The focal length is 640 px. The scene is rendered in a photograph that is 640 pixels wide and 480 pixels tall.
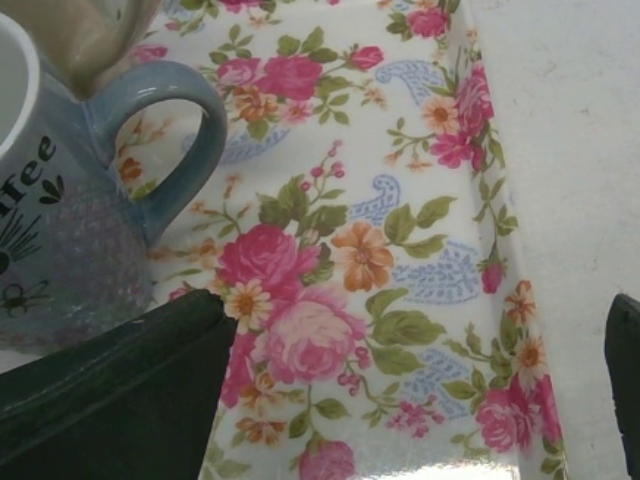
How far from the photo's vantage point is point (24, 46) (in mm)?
154

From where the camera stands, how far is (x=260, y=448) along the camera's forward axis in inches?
7.47

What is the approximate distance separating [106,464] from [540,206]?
0.16 metres

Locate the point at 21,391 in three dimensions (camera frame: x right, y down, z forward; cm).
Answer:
(-4.0, 2.1, 9.4)

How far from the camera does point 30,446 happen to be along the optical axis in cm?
8.5

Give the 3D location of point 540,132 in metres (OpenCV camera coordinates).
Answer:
(0.082, -0.040, 0.226)

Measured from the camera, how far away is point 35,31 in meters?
0.20

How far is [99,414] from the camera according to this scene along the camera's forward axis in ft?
0.33

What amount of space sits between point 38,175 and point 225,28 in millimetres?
150

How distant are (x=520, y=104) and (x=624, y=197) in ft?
0.18

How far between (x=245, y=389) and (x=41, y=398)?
4.38 inches

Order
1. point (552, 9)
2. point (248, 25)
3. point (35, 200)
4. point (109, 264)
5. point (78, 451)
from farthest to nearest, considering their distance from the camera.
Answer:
1. point (248, 25)
2. point (552, 9)
3. point (109, 264)
4. point (35, 200)
5. point (78, 451)

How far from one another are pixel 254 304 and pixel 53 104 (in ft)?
0.29

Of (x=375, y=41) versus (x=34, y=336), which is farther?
(x=375, y=41)

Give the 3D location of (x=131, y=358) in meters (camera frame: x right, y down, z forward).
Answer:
(-0.030, 0.019, 0.110)

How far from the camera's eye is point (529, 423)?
0.564ft

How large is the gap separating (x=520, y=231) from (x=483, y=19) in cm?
10.2

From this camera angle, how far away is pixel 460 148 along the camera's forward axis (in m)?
0.23

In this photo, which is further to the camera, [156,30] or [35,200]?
[156,30]

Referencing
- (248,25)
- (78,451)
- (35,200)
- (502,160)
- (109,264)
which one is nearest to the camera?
(78,451)

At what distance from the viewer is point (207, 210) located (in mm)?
233

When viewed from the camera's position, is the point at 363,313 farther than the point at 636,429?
Yes

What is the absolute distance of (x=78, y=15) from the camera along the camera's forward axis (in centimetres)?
20.7
